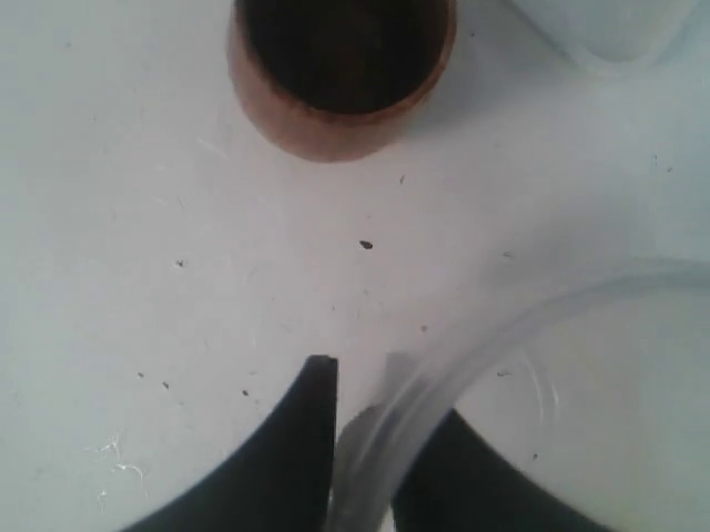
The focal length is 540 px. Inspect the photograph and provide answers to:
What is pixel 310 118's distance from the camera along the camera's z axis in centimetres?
17.3

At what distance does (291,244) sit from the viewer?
242 millimetres

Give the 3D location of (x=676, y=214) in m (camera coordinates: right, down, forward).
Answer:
(0.154, -0.013, 0.263)

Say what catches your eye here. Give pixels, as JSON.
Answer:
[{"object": "wooden cup", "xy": [338, 78]}]

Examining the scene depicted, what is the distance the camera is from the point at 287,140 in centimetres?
21.7

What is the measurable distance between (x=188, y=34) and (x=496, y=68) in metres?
0.139

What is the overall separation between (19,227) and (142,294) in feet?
0.181

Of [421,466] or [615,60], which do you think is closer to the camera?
[421,466]

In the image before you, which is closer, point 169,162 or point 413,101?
point 413,101

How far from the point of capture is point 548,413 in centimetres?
23.3

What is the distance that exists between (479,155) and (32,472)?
9.08 inches

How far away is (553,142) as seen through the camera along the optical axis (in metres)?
0.256

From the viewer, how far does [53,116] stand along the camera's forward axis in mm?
229

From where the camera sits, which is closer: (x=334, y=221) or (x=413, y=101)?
(x=413, y=101)

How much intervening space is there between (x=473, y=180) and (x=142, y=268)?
151 mm

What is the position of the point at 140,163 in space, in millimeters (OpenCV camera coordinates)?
(-91, -33, 234)

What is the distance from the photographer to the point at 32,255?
0.225 meters

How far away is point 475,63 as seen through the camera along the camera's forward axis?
253mm
